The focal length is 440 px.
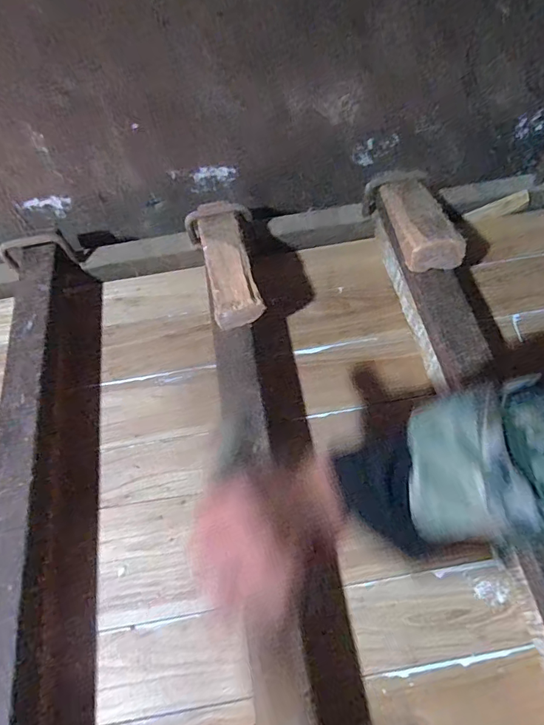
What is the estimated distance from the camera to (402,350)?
69.3cm

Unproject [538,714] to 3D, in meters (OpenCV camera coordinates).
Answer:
(0.287, 0.379, 0.475)

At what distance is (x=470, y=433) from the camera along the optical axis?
0.29 meters

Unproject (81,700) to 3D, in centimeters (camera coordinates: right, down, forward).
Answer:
(-22.4, 39.6, 51.8)

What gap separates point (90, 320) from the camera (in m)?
0.75

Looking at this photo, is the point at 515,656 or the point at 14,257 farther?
the point at 14,257

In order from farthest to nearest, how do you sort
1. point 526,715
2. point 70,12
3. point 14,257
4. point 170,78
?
1. point 14,257
2. point 170,78
3. point 70,12
4. point 526,715

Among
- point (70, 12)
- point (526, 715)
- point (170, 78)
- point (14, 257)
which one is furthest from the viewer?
point (14, 257)

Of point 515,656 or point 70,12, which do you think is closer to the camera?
point 515,656

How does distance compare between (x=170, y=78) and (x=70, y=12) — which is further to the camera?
(x=170, y=78)

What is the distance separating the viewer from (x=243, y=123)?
0.75 metres

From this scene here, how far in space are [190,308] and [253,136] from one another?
0.32m

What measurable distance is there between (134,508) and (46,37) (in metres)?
0.64

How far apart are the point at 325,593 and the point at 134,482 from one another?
0.29 meters

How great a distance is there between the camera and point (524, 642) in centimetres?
51.0

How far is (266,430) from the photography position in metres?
0.56

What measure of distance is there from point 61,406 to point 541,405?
0.60m

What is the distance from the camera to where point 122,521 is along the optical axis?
598 mm

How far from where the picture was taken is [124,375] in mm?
714

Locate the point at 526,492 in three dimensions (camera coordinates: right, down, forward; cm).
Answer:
(15.6, 8.0, 27.1)

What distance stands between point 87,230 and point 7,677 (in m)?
0.72

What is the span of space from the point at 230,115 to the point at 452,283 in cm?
45.2

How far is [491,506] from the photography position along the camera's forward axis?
28.2cm
